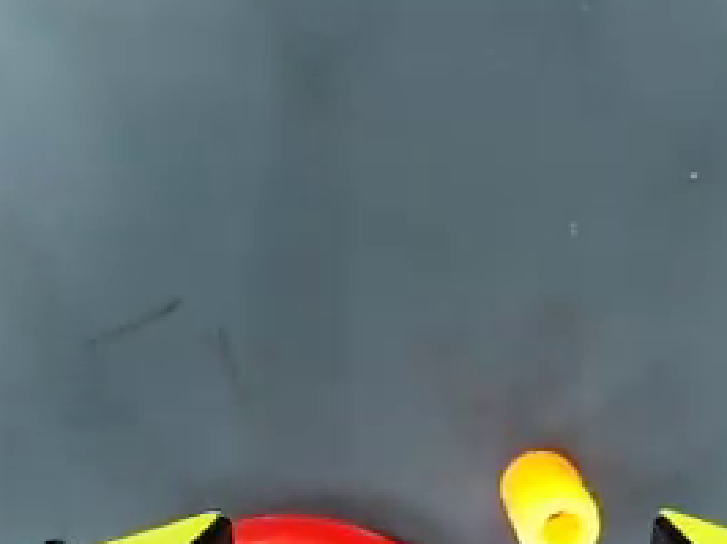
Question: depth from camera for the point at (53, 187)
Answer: 26.3cm

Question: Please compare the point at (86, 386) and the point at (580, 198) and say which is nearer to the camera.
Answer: the point at (580, 198)

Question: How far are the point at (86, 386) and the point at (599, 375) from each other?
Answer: 23.2cm

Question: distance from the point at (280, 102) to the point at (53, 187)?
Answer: 12.6cm

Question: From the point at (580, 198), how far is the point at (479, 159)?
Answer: 4.3cm

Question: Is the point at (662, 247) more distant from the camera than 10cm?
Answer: yes

